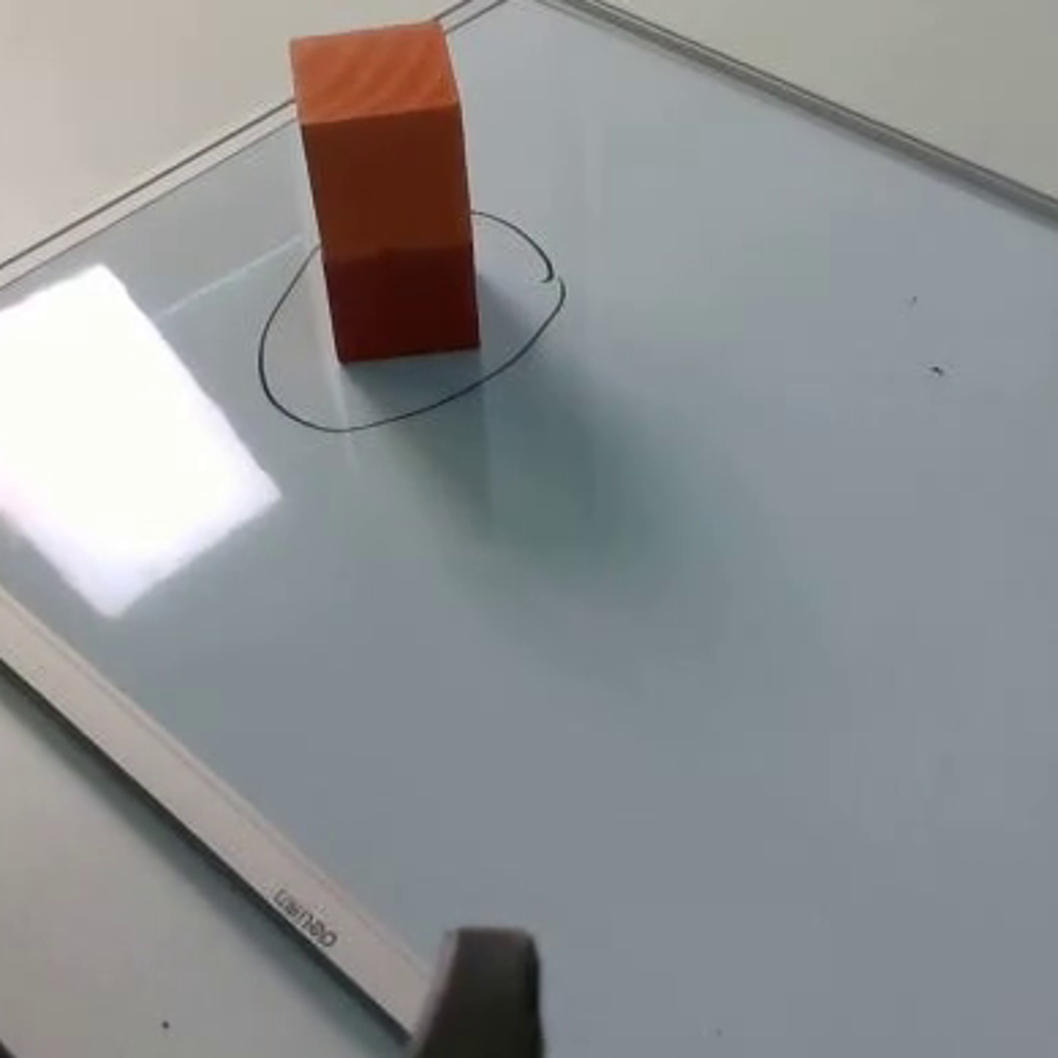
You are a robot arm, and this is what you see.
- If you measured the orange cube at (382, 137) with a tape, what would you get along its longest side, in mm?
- 106 millimetres.
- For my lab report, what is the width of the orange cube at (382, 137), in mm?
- 47 millimetres.
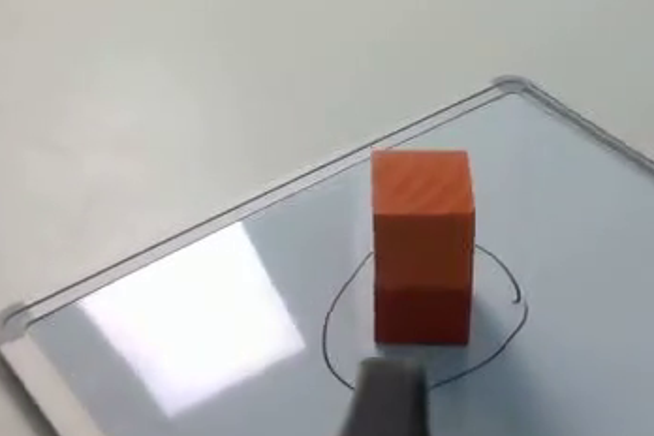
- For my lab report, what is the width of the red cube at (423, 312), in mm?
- 49 millimetres.
